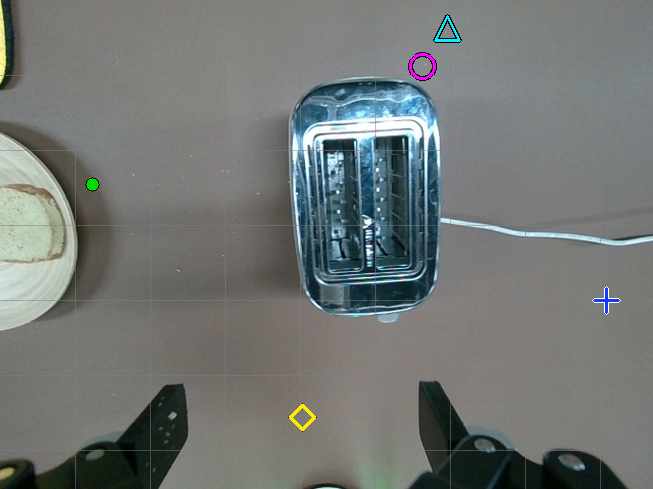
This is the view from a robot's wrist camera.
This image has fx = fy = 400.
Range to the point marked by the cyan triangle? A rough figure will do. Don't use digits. fifty-four centimetres
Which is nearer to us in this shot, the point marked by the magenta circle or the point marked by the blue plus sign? the point marked by the magenta circle
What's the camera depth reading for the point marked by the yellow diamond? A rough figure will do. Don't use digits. sixty-seven centimetres
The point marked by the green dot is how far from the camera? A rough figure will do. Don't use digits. fifty-eight centimetres
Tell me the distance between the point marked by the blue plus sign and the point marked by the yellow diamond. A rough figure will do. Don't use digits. fifty-four centimetres
